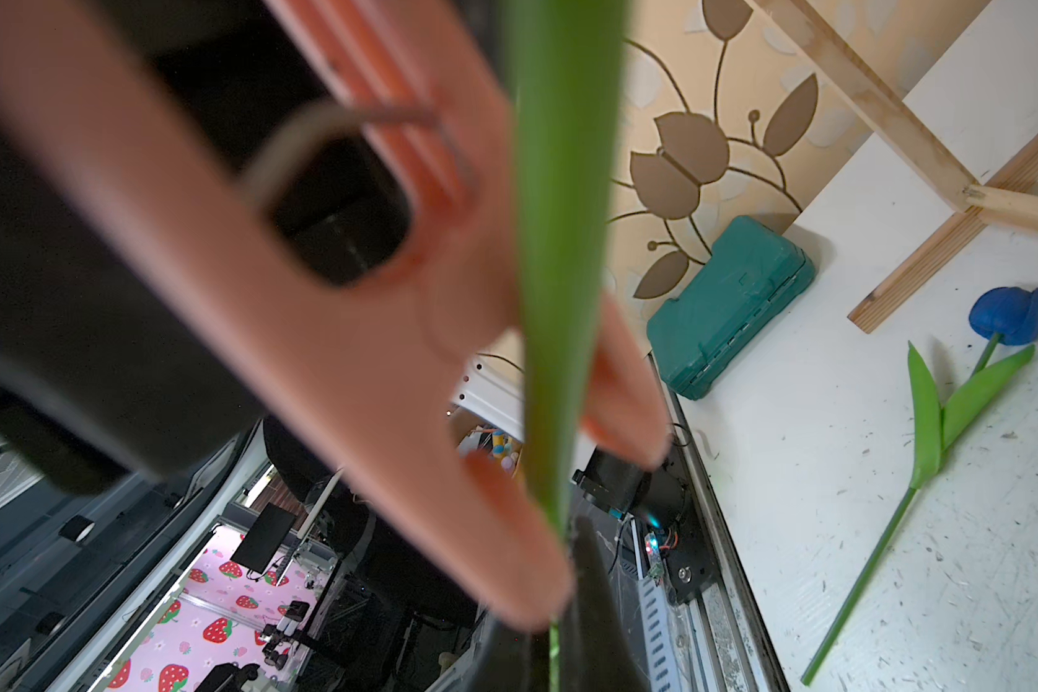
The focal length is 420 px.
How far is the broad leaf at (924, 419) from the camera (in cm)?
30.8
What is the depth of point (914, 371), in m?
0.34
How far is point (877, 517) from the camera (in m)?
0.33
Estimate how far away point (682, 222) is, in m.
0.69
